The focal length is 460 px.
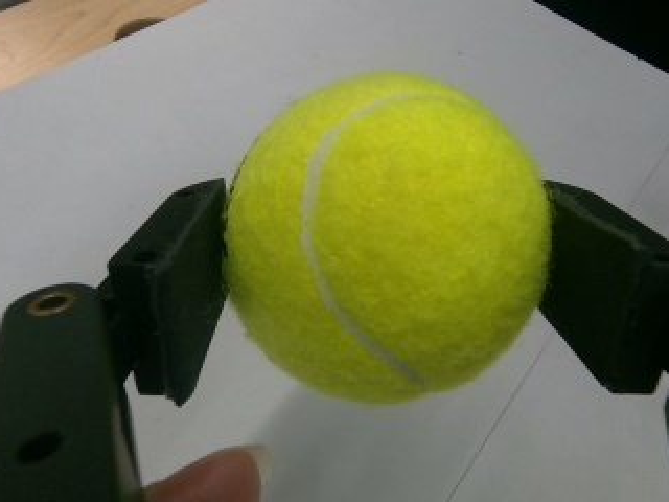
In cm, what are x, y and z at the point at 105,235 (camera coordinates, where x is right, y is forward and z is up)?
(-10.6, 21.4, 0.7)

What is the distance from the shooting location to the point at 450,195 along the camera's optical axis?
0.264 ft

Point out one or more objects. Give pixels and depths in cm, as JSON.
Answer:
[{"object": "ball", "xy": [387, 237], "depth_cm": 7.9}]

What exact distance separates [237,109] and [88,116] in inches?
3.14

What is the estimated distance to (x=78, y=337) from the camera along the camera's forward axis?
2.66 inches

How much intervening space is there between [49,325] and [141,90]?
23.3 cm

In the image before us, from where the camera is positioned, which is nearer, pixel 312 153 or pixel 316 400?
pixel 312 153

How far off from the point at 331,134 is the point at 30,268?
179mm

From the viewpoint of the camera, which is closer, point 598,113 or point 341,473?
point 341,473

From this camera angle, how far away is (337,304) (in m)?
0.083

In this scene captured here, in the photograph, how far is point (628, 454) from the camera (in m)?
0.187

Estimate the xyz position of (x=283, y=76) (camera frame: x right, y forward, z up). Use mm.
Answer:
(-32, 286, 110)

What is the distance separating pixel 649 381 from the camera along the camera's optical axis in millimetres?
81

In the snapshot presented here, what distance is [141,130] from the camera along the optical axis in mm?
250

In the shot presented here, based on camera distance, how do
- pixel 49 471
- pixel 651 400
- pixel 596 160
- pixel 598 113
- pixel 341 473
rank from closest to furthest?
pixel 49 471
pixel 341 473
pixel 651 400
pixel 596 160
pixel 598 113

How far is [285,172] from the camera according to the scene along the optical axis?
0.086 metres

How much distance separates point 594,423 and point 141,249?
200mm

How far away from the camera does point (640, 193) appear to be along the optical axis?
267 mm
